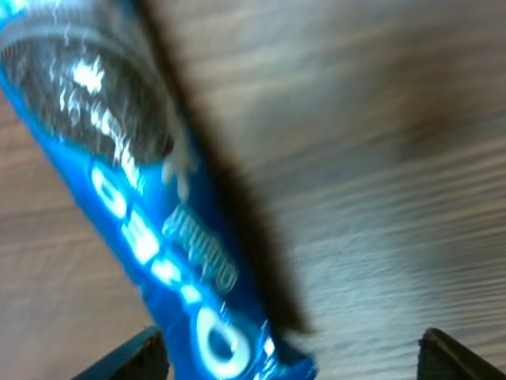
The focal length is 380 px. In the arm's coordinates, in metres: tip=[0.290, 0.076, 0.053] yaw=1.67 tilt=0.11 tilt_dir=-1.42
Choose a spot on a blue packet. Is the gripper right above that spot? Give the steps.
Blue packet: pixel (66, 48)
Spot straight below the gripper: (308, 233)
Offset right in the image ~ -0.066 m
Offset up in the image ~ 0.069 m
Image right, in the arm's axes = (cos(yaw), sin(yaw)) = (cos(1.67), sin(1.67)) = (-0.099, 0.995)
Image up, in the arm's axes = (-sin(yaw), cos(yaw)) = (-0.995, -0.099)
Move = offset right * image right + offset up * image up = -0.066 * (-0.099, 0.995) + 0.069 * (-0.995, -0.099) = (-0.062, -0.073) m
Goal = tip + move = (0.290, 0.076) + (-0.062, -0.073) = (0.228, 0.003) m
Distance to move = sqrt((-0.062)**2 + (-0.073)**2) = 0.096 m
Lined up (within 0.02 m)? 0.096 >= 0.02, so no
